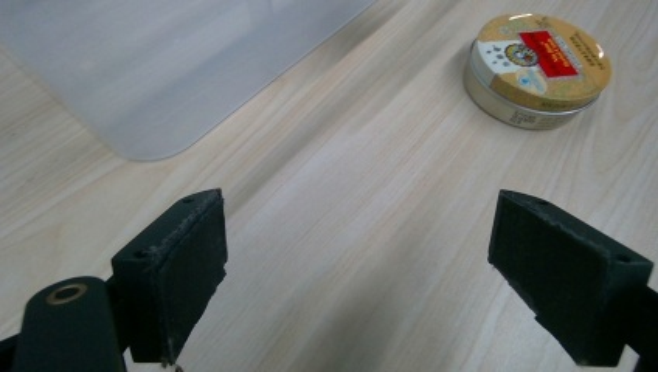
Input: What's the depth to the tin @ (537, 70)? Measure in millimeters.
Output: 174 millimeters
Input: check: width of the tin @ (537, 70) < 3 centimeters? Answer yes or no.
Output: No
